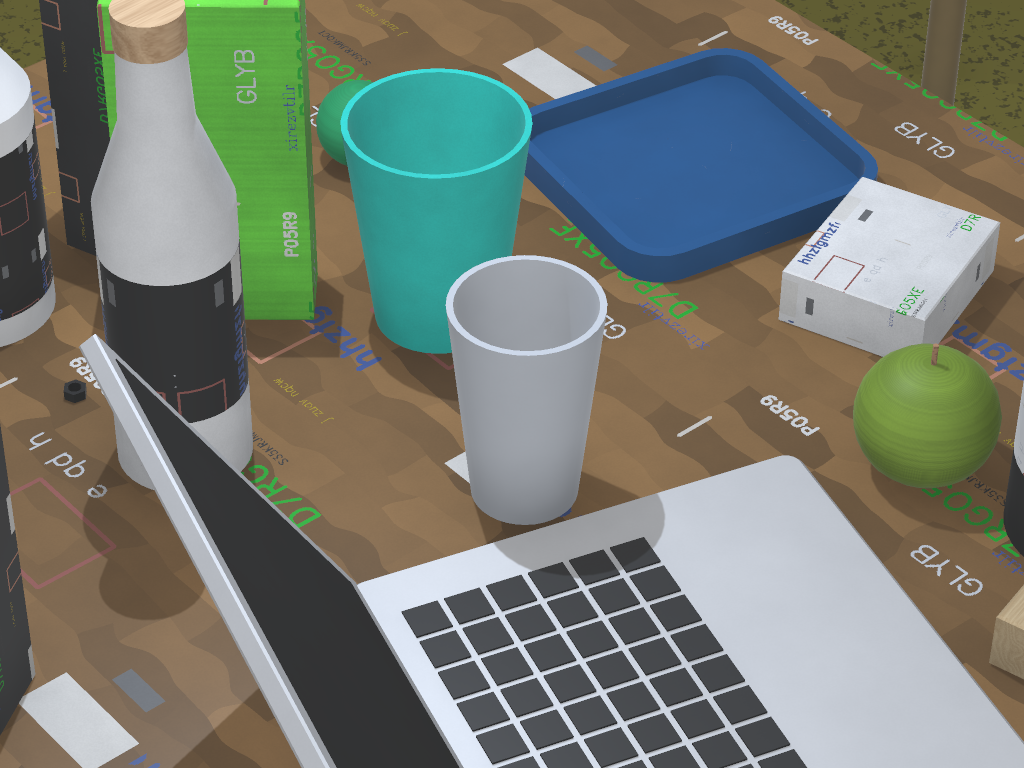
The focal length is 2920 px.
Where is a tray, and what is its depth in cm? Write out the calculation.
Location: (692, 163)
Opposite edges: (559, 208), (829, 119)
Apparent size = sqrt((829 - 559)^2 + (208 - 119)^2) = 284 px
True size ≈ 14.9 cm
Distance from the camera = focal length * true size / apparent size = 2920 * 14.9 / 284 = 153.2 cm
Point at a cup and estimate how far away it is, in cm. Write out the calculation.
Location: (432, 210)
Opposite edges: (401, 345), (444, 69)
Apparent size = sqrt((444 - 401)^2 + (345 - 69)^2) = 279 px
True size ≈ 12.8 cm
Distance from the camera = focal length * true size / apparent size = 2920 * 12.8 / 279 = 134.0 cm
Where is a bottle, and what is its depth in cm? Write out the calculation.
Location: (170, 239)
Opposite edges: (95, 241), (238, 231)
Apparent size = sqrt((238 - 95)^2 + (241 - 231)^2) = 143 px
True size ≈ 5.9 cm
Distance from the camera = focal length * true size / apparent size = 2920 * 5.9 / 143 = 120.5 cm
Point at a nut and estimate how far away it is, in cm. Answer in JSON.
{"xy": [72, 389], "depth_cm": 132.6}
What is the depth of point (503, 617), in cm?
120.0
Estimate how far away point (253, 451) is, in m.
1.297
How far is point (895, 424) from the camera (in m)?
1.246
